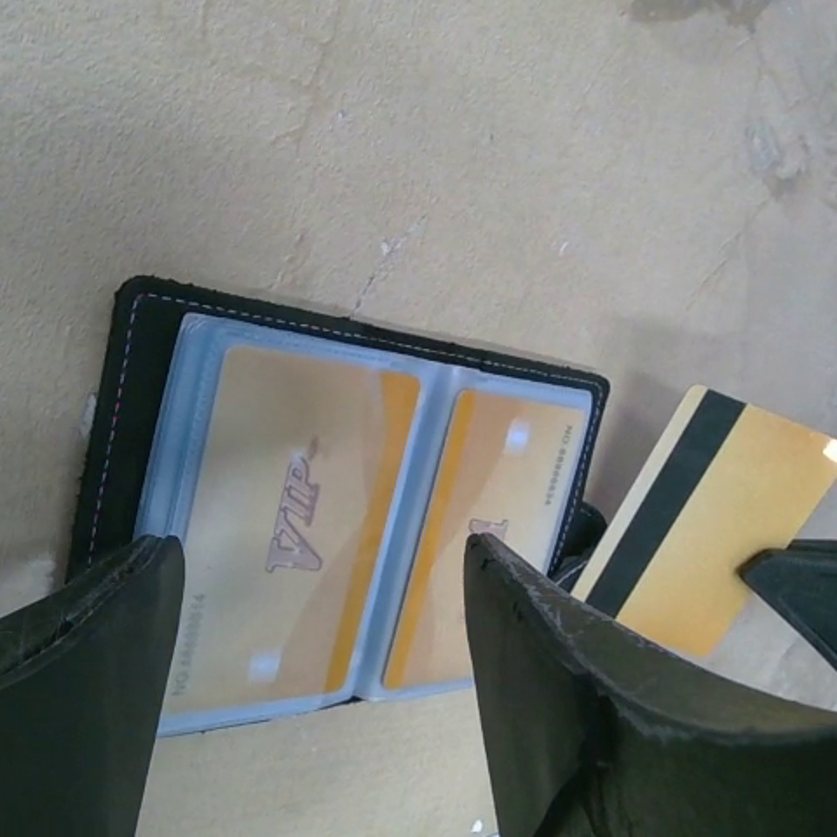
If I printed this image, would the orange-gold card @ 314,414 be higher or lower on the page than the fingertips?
higher
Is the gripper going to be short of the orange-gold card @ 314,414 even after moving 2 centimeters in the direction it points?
yes
